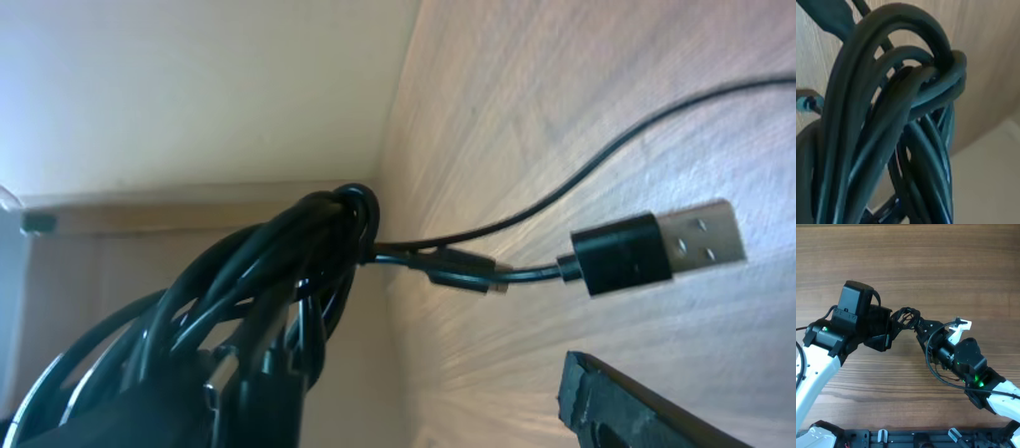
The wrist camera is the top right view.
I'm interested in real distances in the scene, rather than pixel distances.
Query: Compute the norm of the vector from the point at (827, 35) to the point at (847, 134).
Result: Approx. 28.4 centimeters.
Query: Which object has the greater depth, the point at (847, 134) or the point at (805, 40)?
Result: The point at (805, 40).
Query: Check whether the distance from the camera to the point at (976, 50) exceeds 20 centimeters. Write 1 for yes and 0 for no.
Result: 1
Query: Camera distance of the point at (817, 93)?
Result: Approx. 41.0 centimeters.
